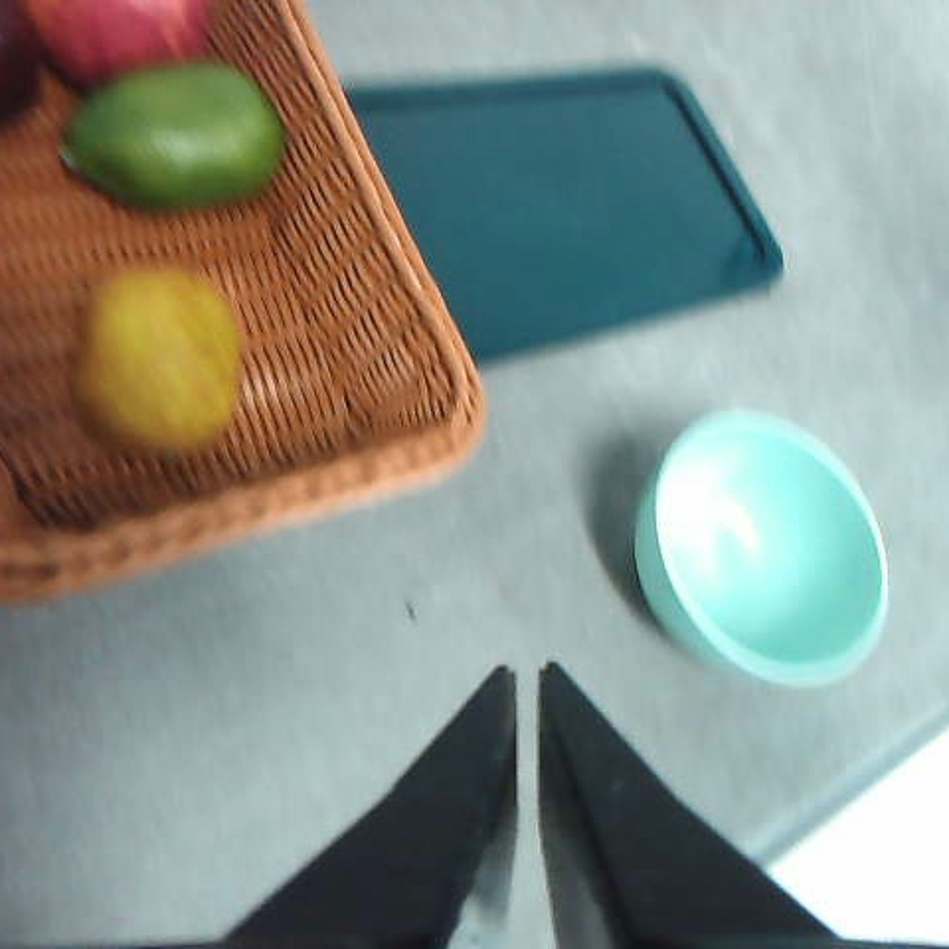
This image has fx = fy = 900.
Would nudging the green fruit at x=172, y=137 a little to the right in the camera's view make the gap between the green fruit at x=172, y=137 and the gripper larger or smaller?
Answer: smaller
Which side border of the image, right or left, has more space between it and the green fruit at x=172, y=137?
Answer: right
